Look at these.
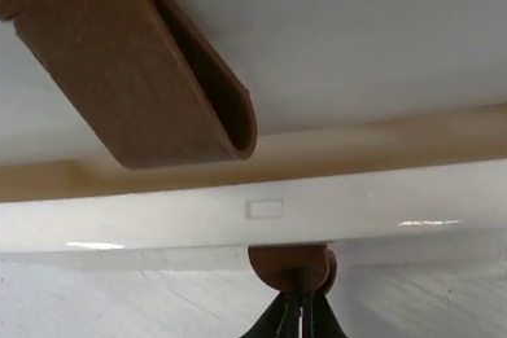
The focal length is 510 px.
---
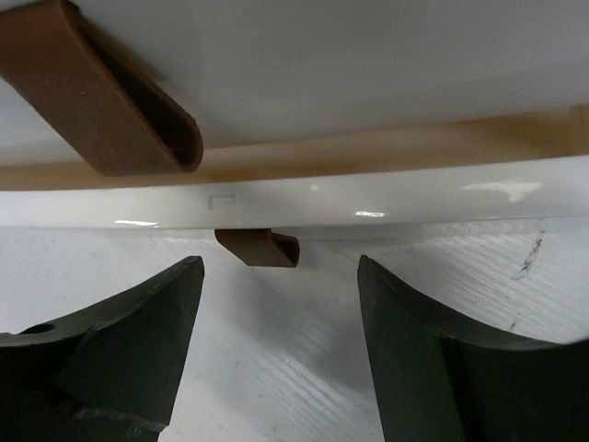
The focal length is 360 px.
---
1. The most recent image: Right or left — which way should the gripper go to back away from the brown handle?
Right
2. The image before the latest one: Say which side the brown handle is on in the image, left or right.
Left
